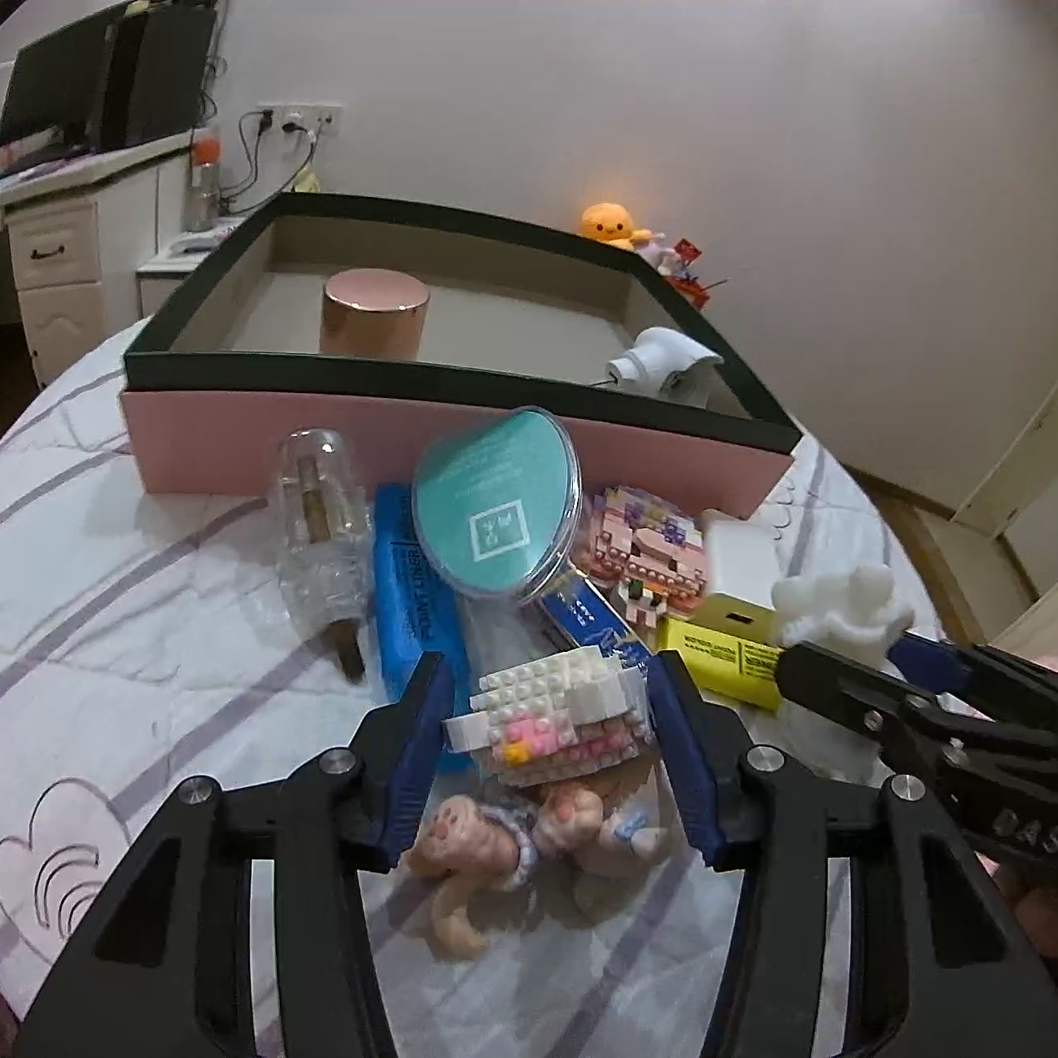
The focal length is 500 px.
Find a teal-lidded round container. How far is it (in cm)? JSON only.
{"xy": [496, 504], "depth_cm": 14.2}
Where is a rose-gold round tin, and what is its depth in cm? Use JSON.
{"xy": [374, 313], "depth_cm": 17.3}
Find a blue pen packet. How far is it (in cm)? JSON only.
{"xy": [415, 602], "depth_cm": 14.6}
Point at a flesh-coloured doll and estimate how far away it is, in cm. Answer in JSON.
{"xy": [509, 838], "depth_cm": 9.3}
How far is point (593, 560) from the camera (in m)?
0.179
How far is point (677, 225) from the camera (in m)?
1.212
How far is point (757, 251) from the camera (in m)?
1.272
